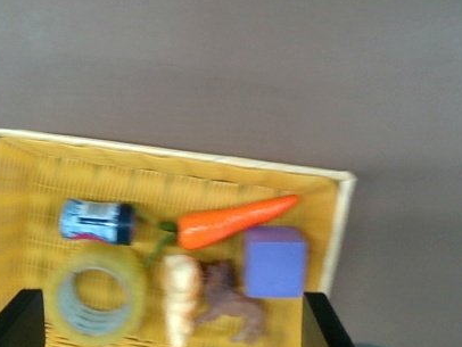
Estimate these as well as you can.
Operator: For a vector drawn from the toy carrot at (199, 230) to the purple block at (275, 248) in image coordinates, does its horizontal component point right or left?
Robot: right
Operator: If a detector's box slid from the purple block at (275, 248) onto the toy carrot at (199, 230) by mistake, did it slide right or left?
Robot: left
